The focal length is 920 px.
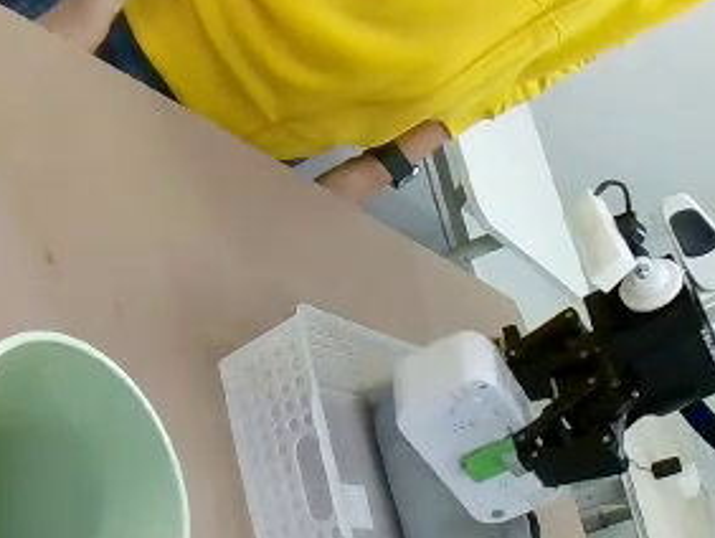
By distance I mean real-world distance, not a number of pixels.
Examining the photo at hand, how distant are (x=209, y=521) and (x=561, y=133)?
273.0 centimetres

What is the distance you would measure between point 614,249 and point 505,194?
0.936 metres

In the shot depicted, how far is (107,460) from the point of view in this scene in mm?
283

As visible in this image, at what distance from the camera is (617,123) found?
9.956ft

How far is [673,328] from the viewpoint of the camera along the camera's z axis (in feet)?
1.717

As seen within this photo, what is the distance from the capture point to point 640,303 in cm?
53.2

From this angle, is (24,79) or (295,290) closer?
(24,79)

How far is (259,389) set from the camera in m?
0.569

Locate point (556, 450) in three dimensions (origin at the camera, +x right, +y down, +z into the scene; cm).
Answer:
(11.9, 10.8, 53.3)

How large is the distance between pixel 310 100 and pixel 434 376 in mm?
308

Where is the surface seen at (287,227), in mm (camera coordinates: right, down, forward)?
(-57, -35, 750)

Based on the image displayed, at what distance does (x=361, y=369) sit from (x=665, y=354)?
25.1 centimetres

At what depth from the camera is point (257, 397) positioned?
1.871 feet

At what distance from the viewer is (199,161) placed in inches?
26.46

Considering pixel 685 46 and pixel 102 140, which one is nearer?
pixel 102 140

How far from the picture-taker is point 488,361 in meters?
0.578

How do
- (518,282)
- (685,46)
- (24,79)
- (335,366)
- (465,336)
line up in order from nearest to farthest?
(24,79) < (465,336) < (335,366) < (518,282) < (685,46)

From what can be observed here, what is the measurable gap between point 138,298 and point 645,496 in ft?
5.505

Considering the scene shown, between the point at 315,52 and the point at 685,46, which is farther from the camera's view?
the point at 685,46

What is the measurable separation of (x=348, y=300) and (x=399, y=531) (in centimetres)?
20.5

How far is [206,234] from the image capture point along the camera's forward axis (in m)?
0.644

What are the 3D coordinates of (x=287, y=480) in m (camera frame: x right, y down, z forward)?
(-0.044, 0.127, 0.546)

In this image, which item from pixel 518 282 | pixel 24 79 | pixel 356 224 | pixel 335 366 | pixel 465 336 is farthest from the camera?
pixel 518 282
